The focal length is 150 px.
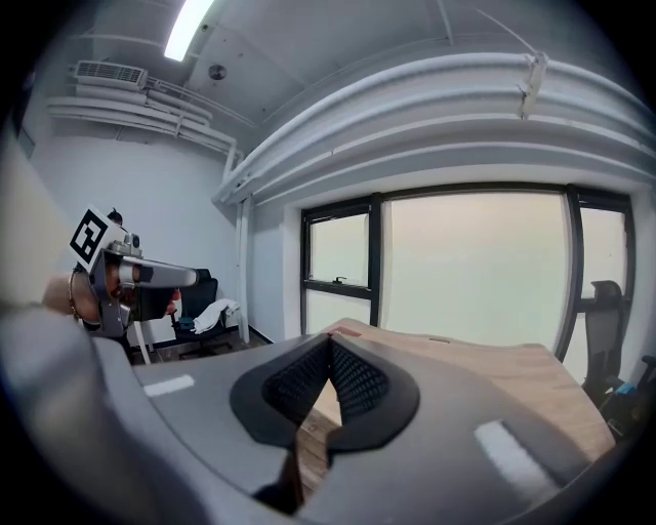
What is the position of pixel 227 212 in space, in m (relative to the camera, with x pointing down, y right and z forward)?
(-0.702, -1.556, 2.025)

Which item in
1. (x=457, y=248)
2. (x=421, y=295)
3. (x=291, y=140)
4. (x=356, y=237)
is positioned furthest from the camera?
(x=356, y=237)

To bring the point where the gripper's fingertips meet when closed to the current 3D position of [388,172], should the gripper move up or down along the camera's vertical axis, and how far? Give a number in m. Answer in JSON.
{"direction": "up", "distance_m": 0.655}

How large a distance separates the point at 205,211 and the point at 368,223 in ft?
7.115

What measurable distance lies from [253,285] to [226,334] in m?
0.914

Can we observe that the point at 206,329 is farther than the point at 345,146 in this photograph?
Yes

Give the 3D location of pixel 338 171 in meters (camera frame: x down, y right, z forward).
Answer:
(-0.738, 0.069, 1.199)

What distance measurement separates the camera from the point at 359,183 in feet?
3.588

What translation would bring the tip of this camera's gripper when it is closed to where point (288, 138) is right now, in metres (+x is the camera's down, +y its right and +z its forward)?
(-0.824, -0.261, 0.719)

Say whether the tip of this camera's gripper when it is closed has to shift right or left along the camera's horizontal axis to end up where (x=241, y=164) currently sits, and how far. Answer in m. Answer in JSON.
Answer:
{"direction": "left", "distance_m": 0.801}

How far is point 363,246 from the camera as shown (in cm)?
143.5

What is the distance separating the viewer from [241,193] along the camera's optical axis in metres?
1.652

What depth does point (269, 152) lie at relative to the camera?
3.117 ft

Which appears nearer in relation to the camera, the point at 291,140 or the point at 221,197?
the point at 291,140

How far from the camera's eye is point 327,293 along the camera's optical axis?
1666mm

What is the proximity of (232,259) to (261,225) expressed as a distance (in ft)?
2.528

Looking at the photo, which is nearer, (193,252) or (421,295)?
(421,295)

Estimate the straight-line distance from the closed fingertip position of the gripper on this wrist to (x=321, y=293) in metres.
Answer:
1.652

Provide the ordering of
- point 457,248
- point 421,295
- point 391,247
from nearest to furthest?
point 457,248 < point 421,295 < point 391,247

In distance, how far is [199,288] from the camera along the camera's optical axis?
161.2 centimetres

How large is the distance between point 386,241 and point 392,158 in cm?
66.6

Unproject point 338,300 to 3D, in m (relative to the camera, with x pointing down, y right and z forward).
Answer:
(0.435, 0.086, 1.584)

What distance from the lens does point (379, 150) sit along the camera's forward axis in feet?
3.205

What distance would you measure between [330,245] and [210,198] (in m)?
1.870

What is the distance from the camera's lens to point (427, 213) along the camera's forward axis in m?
1.089

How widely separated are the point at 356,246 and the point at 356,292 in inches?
17.37

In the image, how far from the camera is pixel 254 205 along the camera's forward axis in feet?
6.763
